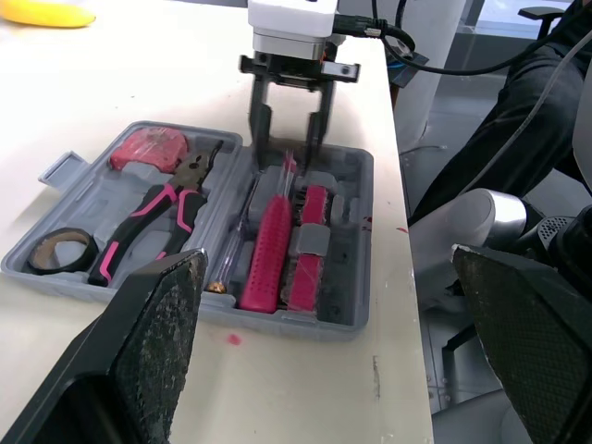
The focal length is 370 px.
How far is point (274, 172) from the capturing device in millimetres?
319

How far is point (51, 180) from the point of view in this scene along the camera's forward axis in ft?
0.945

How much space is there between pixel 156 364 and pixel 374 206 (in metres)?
0.265

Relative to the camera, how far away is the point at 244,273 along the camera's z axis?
0.247 meters

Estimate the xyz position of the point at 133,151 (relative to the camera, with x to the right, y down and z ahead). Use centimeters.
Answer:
(-14.7, -6.8, 31.8)

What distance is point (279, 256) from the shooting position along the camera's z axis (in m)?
0.248

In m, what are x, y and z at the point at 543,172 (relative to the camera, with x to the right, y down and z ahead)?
(0.515, -0.118, 0.764)

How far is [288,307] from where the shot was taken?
0.736 ft

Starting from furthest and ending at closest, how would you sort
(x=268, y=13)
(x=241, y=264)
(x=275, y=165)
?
(x=275, y=165)
(x=241, y=264)
(x=268, y=13)

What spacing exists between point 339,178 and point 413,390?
18.4 centimetres

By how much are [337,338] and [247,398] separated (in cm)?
6.1

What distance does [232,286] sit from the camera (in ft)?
0.783

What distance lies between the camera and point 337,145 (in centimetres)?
34.1

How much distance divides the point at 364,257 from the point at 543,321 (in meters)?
0.188

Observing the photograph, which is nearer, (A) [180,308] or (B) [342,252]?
(A) [180,308]

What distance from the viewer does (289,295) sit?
232 millimetres

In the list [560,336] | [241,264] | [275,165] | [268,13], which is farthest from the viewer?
[275,165]

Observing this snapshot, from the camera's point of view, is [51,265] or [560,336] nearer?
[560,336]

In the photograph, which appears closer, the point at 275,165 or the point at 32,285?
the point at 32,285

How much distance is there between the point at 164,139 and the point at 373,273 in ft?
0.735

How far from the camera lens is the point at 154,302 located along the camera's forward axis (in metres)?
0.068

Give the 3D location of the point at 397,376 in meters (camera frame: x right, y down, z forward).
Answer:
(0.057, 0.087, 0.213)

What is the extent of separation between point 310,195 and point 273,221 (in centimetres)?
4.5
